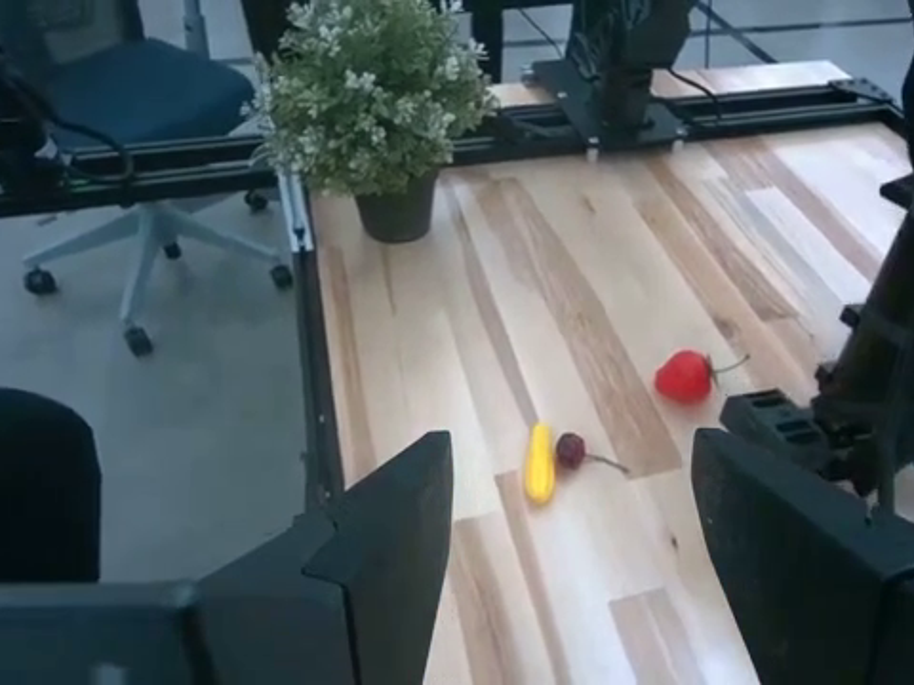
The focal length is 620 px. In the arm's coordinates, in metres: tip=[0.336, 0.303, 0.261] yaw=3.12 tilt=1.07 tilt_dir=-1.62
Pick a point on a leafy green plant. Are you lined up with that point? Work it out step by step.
Leafy green plant: at (372, 92)
Spot straight below the gripper: below the picture
Error right in the picture ~ -0.106 m
Error up in the picture ~ 0.357 m
Picture right, in the arm's axes = (cos(yaw), sin(yaw)) = (cos(3.12), sin(3.12)) = (-1.000, 0.022)
Picture up, in the arm's axes = (-sin(yaw), cos(yaw)) = (-0.022, -1.000)
Move = error right * picture right + error up * picture up = -0.106 * (-1.000, 0.022) + 0.357 * (-0.022, -1.000) = (0.098, -0.359) m
New position = tip + move = (0.336, 0.303) + (0.098, -0.359) = (0.434, -0.056) m
Distance to move = sqrt(0.098**2 + (-0.359)**2) = 0.372 m
Lined up (within 0.02 m)? 0.372 >= 0.02, so no
